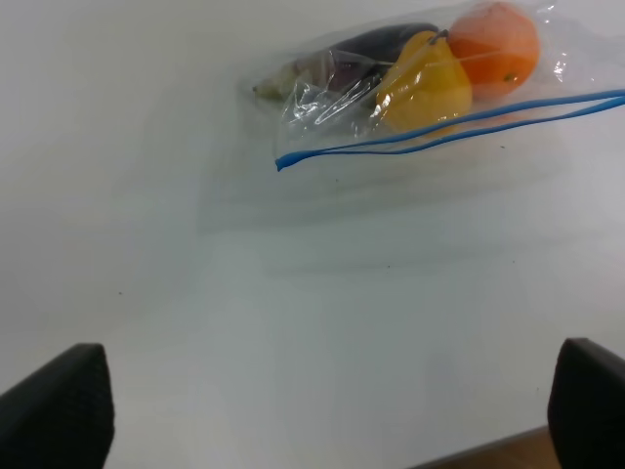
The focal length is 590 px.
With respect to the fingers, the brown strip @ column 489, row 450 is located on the right.
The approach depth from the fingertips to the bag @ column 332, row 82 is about 425 mm.
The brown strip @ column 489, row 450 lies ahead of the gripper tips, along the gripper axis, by 158 mm.
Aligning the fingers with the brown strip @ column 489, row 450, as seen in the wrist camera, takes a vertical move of 164 mm down.
